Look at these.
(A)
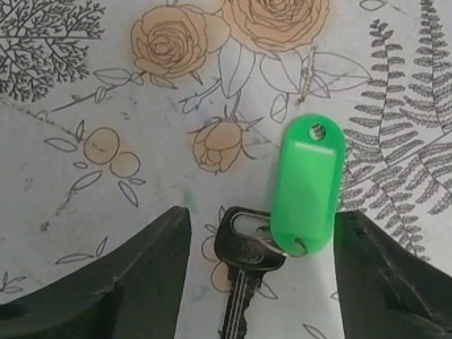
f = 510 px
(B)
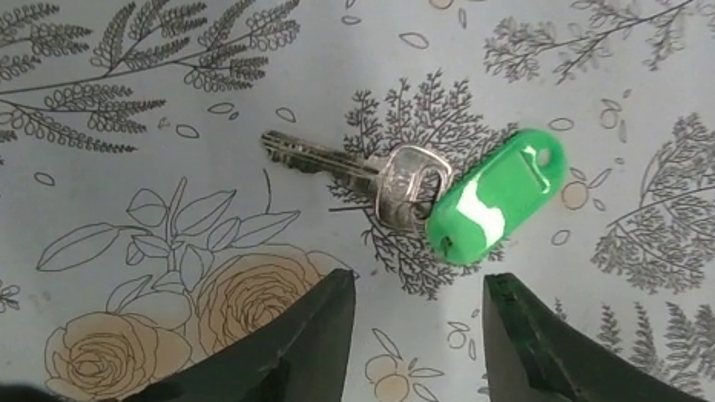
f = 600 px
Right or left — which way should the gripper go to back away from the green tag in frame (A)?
left

